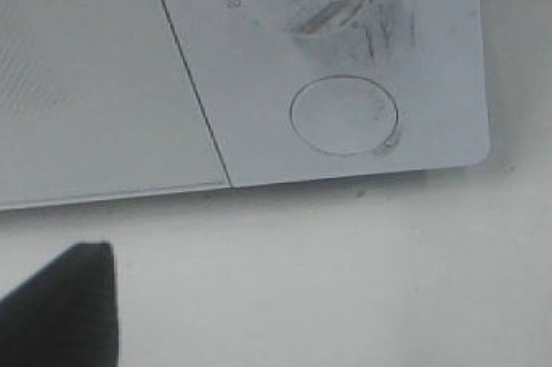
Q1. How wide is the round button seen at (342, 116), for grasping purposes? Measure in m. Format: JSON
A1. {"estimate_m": 0.035}

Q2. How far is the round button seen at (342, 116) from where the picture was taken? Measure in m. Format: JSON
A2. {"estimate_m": 0.264}

